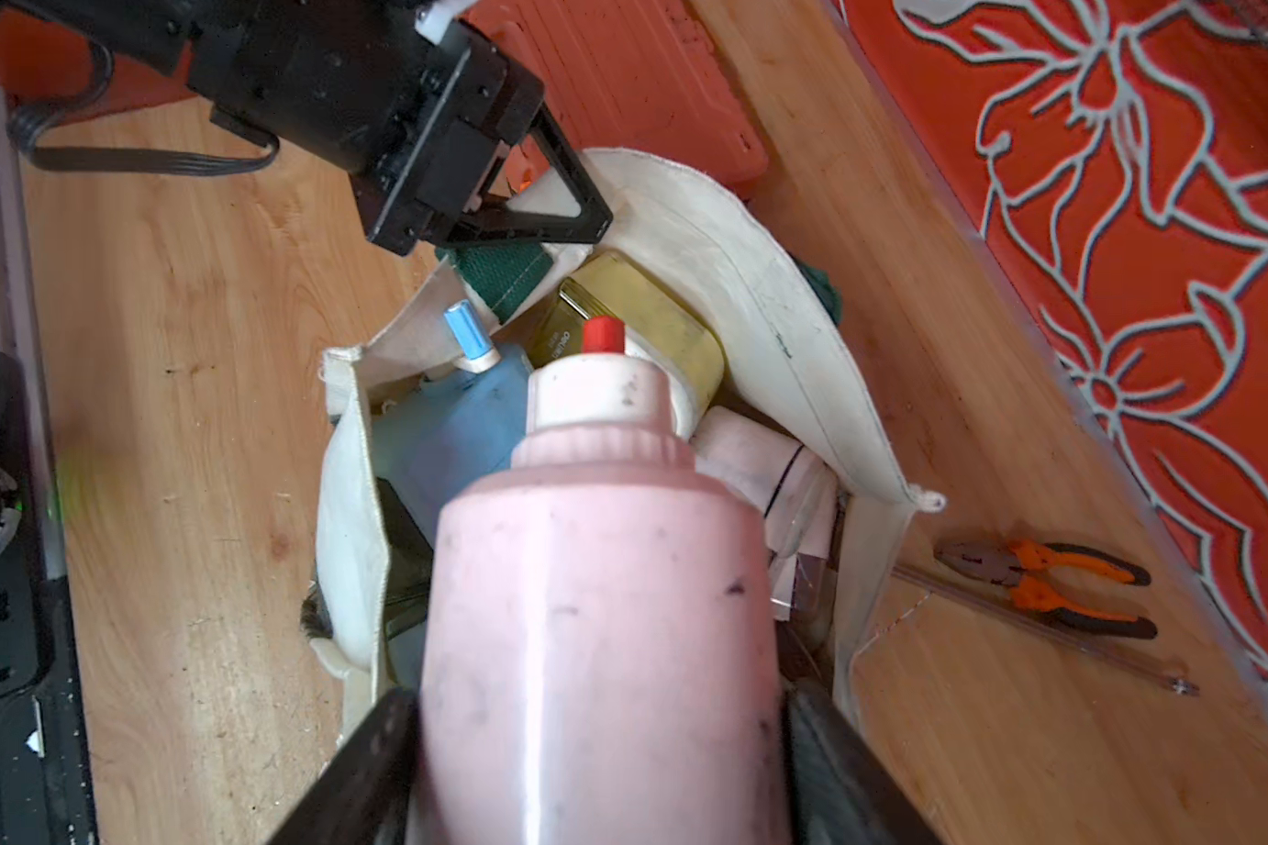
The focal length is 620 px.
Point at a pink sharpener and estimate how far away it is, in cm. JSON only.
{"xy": [589, 591], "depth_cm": 7.6}
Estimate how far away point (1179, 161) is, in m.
0.433
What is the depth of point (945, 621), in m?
0.430
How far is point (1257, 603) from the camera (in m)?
0.460
